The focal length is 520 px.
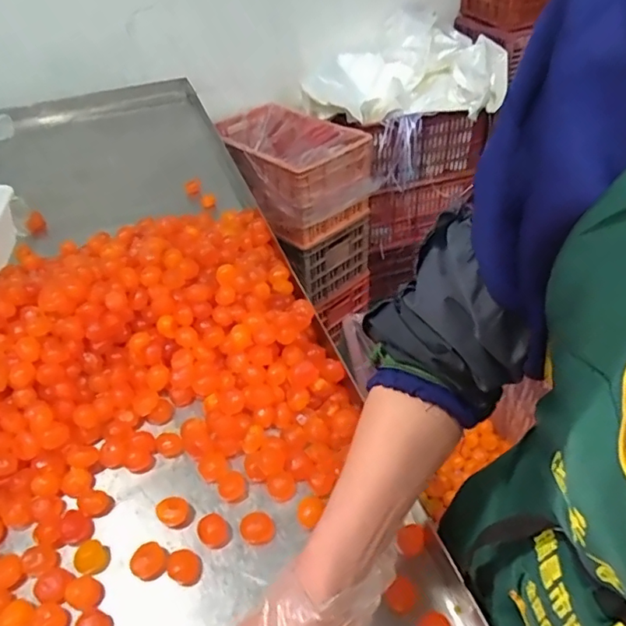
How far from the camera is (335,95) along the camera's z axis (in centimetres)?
154.6

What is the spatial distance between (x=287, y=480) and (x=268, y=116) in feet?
4.59

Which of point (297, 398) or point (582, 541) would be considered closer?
point (582, 541)

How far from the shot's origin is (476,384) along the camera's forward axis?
400mm

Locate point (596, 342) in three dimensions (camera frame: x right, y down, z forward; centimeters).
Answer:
(13.0, 1.4, 23.9)

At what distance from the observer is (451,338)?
0.39 metres

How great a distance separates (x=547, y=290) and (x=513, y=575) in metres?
0.26

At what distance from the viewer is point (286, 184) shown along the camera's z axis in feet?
4.96

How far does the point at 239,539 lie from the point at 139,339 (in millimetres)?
271

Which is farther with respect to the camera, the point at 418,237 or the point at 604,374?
the point at 418,237

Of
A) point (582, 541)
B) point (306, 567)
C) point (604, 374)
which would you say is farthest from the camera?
point (306, 567)

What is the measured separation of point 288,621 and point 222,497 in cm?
23.7

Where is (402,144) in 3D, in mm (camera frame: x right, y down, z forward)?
(279, -522, 1619)

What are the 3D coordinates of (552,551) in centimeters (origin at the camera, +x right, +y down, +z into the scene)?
(17.1, 17.1, 37.4)

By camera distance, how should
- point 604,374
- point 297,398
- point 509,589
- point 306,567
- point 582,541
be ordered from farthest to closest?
point 297,398 > point 509,589 > point 306,567 > point 582,541 > point 604,374

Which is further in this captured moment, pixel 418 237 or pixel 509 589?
pixel 418 237

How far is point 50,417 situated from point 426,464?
17.29 inches

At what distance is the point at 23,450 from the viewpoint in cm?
58.5

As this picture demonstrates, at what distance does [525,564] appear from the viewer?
0.40 metres

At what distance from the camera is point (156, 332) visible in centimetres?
68.8

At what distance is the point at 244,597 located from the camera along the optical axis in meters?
0.49

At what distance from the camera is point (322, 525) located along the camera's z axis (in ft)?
1.25

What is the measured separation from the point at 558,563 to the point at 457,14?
1.76 m
